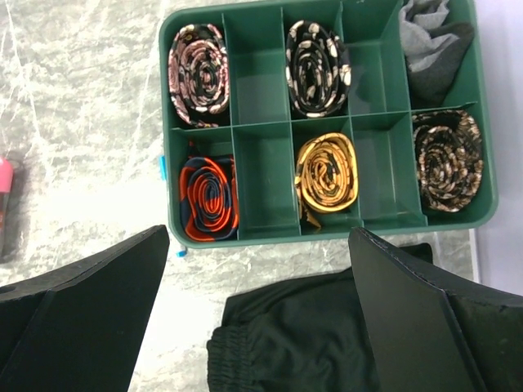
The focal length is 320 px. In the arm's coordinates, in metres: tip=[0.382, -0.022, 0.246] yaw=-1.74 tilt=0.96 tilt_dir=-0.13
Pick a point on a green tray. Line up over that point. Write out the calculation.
Green tray: at (264, 136)
Spot straight below the gripper: (277, 225)
Error right in the image ~ -0.015 m
Error up in the image ~ 0.103 m
Image right, in the arm's axes = (cos(yaw), sin(yaw)) = (cos(-1.74), sin(-1.74)) = (-0.168, -0.986)
Image up, in the arm's axes = (-sin(yaw), cos(yaw)) = (0.986, -0.168)
Move = error right * image right + error up * image up = -0.015 * (-0.168, -0.986) + 0.103 * (0.986, -0.168) = (0.104, -0.003) m
New position = tip + move = (0.382, -0.022) + (0.104, -0.003) = (0.486, -0.025) m
Length of the move = sqrt(0.104**2 + (-0.003)**2) = 0.104 m
Lined up to begin with (within 0.02 m)? 0.104 >= 0.02, so no
